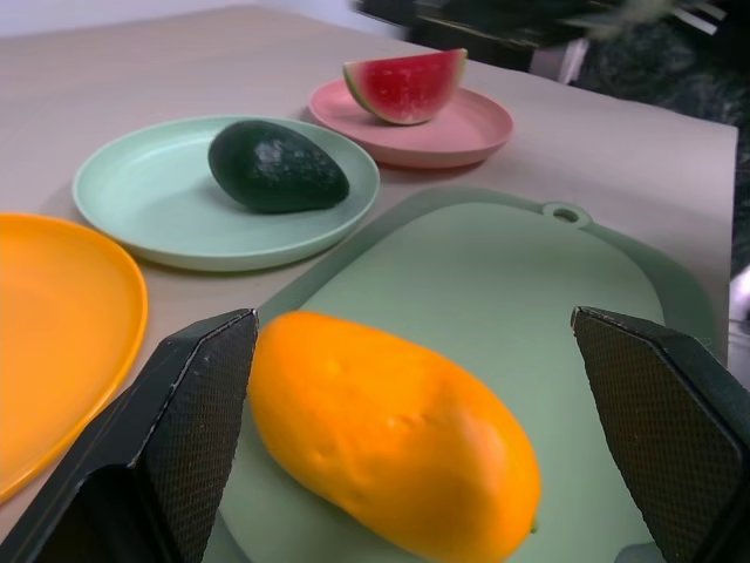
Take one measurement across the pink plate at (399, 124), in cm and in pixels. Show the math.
True span ≈ 16.6 cm
Opposite edges: (316, 119), (511, 133)
Span in pixels = sqrt((511 - 316)^2 + (133 - 119)^2) = 196 px
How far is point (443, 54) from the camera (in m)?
0.392
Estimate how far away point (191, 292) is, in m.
0.241
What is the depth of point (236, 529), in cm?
14.6
